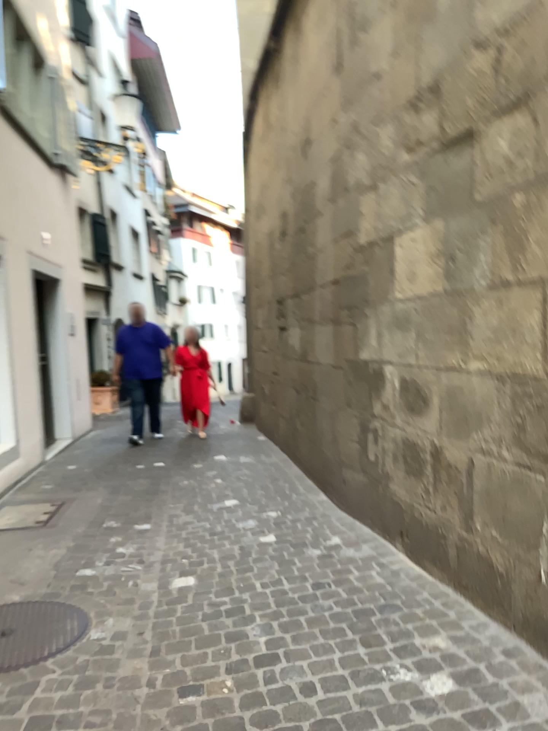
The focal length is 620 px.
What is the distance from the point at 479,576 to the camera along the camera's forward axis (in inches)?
104

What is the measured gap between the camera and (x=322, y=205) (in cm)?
450

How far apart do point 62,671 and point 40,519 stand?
82.0 inches

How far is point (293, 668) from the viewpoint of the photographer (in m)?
2.29

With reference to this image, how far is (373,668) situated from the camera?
224 centimetres

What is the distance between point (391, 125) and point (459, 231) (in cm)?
99

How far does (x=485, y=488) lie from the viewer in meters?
2.58

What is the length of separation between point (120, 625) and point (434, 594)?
55.9 inches

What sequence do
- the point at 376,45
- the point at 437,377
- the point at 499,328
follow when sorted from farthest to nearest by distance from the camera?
the point at 376,45
the point at 437,377
the point at 499,328

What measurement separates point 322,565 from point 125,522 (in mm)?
1617

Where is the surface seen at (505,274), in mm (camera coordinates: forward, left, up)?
(2441, -922, 330)

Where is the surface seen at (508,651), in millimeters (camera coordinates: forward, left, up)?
(2301, -879, -1097)

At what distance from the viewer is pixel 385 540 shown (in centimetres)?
356

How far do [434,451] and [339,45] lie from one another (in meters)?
2.73

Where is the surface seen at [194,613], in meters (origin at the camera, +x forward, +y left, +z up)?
(2.79, 0.36, -1.16)

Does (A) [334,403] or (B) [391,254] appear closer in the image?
(B) [391,254]

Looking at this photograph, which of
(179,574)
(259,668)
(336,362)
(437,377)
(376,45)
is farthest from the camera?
(336,362)

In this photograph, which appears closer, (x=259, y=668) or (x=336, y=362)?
(x=259, y=668)

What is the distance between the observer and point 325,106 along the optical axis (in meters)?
4.38

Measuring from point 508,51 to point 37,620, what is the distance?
10.3 feet

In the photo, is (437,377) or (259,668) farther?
(437,377)

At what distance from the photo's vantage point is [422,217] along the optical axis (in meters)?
3.12

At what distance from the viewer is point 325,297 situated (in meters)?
4.47
